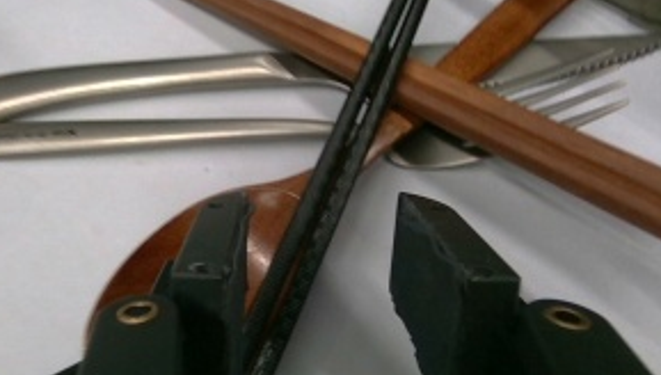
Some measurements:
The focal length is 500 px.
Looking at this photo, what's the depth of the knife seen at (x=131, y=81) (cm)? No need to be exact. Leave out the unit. 16
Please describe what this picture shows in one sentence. Dark gripper jaws are positioned over a pile of metal and wooden eating utensils lying on a white surface.
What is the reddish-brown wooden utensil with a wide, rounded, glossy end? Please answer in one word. Spoon
